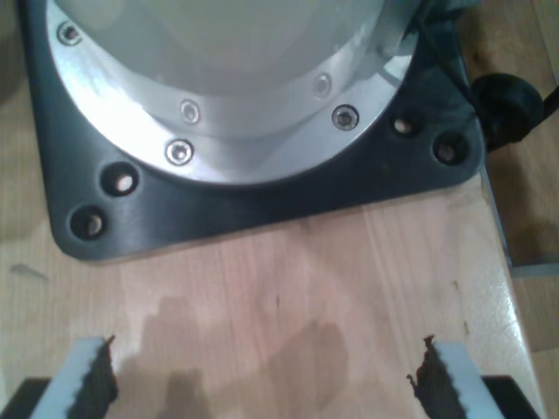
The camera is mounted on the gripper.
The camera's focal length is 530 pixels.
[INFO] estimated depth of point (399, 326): 17 cm.
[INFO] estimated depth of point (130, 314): 17 cm.
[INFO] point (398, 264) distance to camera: 18 cm.
